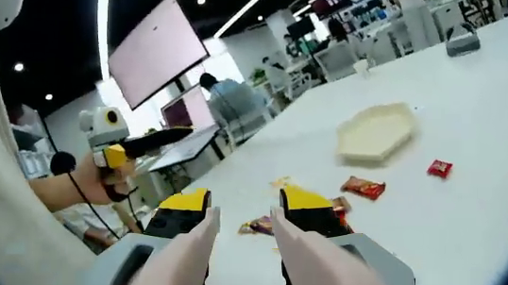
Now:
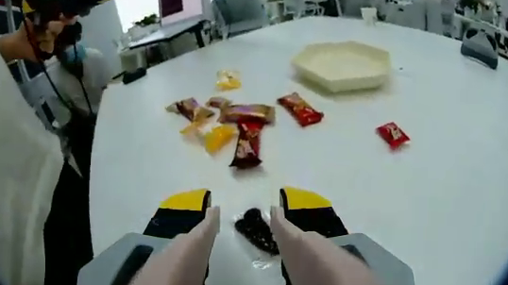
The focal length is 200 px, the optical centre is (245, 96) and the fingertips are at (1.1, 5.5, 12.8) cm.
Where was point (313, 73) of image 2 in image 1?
[359, 155]
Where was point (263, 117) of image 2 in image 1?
[342, 208]
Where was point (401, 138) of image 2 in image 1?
[447, 167]
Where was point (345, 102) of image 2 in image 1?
[394, 163]
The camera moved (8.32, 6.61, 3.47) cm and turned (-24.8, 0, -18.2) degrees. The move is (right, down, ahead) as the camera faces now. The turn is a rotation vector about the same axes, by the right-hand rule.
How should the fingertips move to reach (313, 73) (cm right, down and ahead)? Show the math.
In image 1: (359, 155)
Lens distortion: too large to triangulate
Estimated depth ~ 32.3 cm
Right of the camera ~ 11.4 cm
Down from the camera ~ -4.0 cm
From the fingertips = (right, down, depth) - fingertips = (11.4, -4.0, 32.3) - (1.1, 5.5, 12.8) = (10.3, -9.5, 19.5) cm
Would closing now pinch that exact spot? no
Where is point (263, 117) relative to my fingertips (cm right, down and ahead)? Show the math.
In image 1: (342, 208)
Lens distortion: too large to triangulate
Estimated depth ~ 27.5 cm
Right of the camera = (x - centre x) * depth / focal length = (263 - 245) * 27.5 / 200 = 2.5 cm
Down from the camera = (y - centre y) * depth / focal length = (117 - 96) * 27.5 / 200 = 2.9 cm
From the fingertips = (right, down, depth) - fingertips = (2.5, 2.9, 27.5) - (1.1, 5.5, 12.8) = (1.4, -2.6, 14.7) cm
Would closing now pinch that exact spot? no
